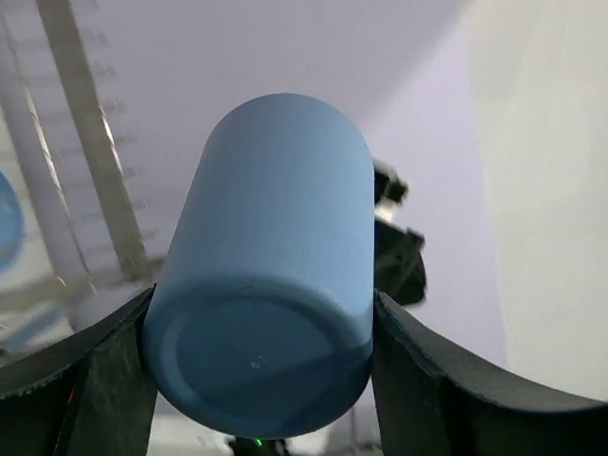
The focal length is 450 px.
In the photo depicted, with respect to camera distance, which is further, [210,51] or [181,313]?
[210,51]

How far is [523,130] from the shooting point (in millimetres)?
955

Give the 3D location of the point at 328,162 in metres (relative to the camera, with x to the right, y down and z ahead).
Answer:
(0.008, -0.021, 0.146)

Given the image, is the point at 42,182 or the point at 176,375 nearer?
the point at 176,375

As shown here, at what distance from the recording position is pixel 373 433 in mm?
1004

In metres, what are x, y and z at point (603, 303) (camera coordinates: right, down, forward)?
(0.669, 0.169, 1.017)

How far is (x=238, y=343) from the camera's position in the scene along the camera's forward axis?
111mm

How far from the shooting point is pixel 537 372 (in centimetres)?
103.9

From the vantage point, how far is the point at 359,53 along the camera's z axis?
871 millimetres

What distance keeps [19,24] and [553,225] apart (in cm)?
115.6

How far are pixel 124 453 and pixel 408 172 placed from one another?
2.851ft

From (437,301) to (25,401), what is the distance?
977 mm

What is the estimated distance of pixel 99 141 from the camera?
40.0 centimetres

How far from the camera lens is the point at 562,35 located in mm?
933

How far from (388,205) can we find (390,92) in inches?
17.83

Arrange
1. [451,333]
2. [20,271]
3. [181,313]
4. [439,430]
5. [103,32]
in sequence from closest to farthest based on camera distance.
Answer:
[439,430] → [181,313] → [20,271] → [103,32] → [451,333]

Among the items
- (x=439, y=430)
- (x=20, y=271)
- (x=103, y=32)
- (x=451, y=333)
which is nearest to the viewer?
(x=439, y=430)

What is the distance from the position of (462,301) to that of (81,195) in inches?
32.41

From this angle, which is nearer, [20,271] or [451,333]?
[20,271]

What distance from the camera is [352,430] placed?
0.997m

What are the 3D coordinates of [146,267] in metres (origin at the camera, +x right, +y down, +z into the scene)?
(-0.144, 0.036, 0.406)

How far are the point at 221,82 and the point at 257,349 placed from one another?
82.1 cm

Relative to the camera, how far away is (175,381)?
117 millimetres
